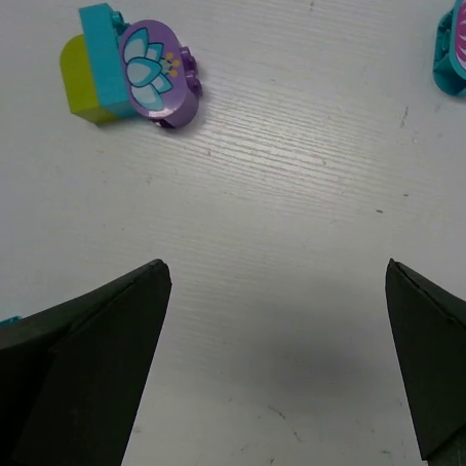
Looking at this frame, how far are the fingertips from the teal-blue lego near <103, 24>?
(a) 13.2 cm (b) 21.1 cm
b
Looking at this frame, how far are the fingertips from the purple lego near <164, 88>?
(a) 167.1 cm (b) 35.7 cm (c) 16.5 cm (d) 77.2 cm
c
